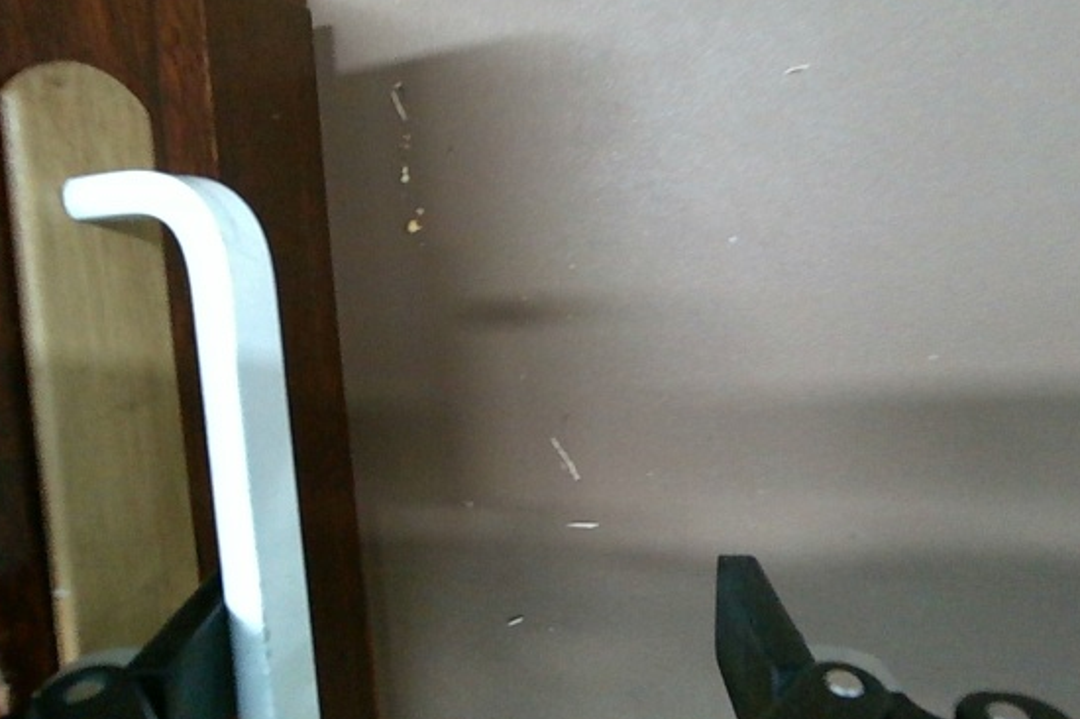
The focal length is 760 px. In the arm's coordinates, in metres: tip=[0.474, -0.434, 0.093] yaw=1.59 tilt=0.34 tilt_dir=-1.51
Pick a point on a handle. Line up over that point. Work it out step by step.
Handle: at (232, 454)
Where the gripper would land: (615, 436)
Offset right in the picture: about -0.026 m
Offset up in the picture: about 0.039 m (as if seen from straight overhead; perspective puts the point's pixel below the landing spot)
Picture right, in the arm's axes = (cos(yaw), sin(yaw)) = (cos(1.59), sin(1.59)) = (-0.019, 1.000)
Picture up, in the arm's axes = (-sin(yaw), cos(yaw)) = (-1.000, -0.019)
Move = offset right * picture right + offset up * picture up = -0.026 * (-0.019, 1.000) + 0.039 * (-1.000, -0.019) = (-0.039, -0.027) m
Goal = tip + move = (0.474, -0.434) + (-0.039, -0.027) = (0.435, -0.461) m
Length of the move = sqrt((-0.039)^2 + (-0.027)^2) = 0.047 m
Already lined up (within 0.02 m)? 0.047 >= 0.02, so no
